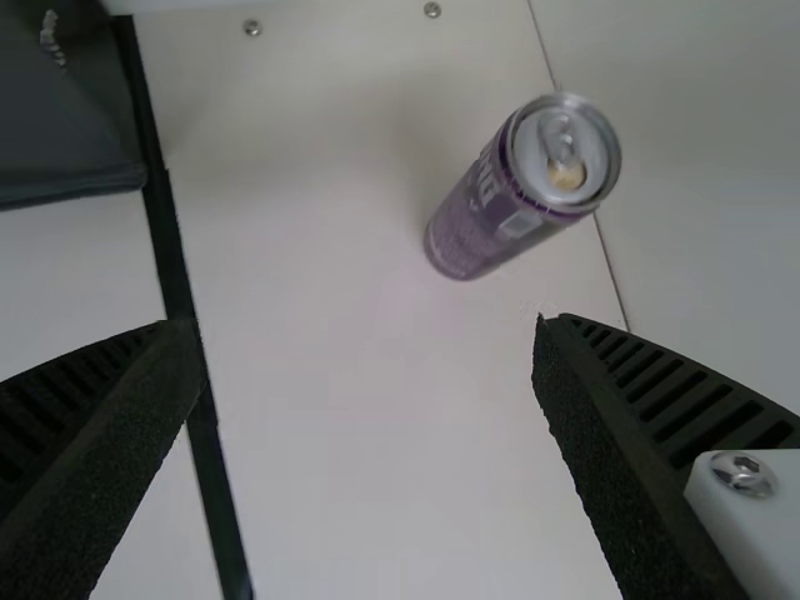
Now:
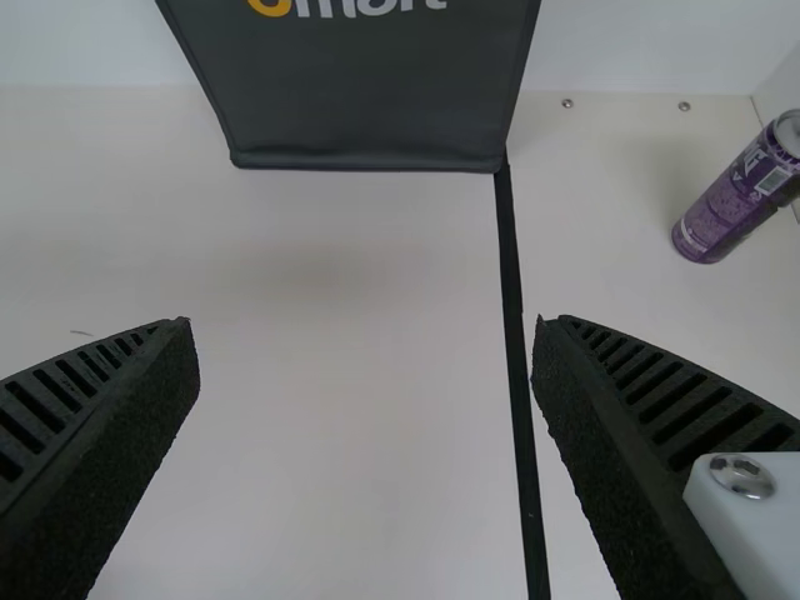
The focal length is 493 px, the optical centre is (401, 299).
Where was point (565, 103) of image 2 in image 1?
[249, 28]
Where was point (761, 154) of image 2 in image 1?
[496, 185]
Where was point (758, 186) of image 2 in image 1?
[503, 226]
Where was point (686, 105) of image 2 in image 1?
[435, 8]
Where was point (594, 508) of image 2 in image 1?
on the gripper
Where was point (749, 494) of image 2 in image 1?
on the gripper
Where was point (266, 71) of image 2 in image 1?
out of view
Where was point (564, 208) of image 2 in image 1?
[264, 228]
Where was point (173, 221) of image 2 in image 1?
out of view
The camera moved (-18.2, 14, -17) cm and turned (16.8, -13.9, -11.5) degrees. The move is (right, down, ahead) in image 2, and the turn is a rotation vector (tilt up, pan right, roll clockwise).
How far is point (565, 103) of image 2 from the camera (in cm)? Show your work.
In image 1: (249, 28)
Lens distortion: small
Without the rotation = (249, 28) rotated by (-16.8, 13.9, 11.5) degrees = (418, 189)
Shift in x = 418 − 565 = -147 px
Pixels from centre = 418 − 401 = 17 px
Depth = (focal length × move right − pixels from centre × move ahead) ÷ shift = (493 × (-18.2) − 17 × (-17)) ÷ (-147) = (-8972.6 − (-289)) ÷ (-147) = -8683.6 ÷ (-147) = 59.1 cm
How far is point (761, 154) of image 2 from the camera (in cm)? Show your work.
In image 1: (496, 185)
Lens distortion: small
Without the rotation = (496, 185) rotated by (-16.8, 13.9, 11.5) degrees = (634, 363)
Shift in y = 363 − 154 = 209 px
Pixels from centre = 363 − 299 = 64 px
Depth = (focal length × move down − pixels from centre × move ahead) ÷ shift = (493 × 14 − 64 × (-17)) ÷ 209 = (6902 − (-1088)) ÷ 209 = 7990 ÷ 209 = 38.2 cm
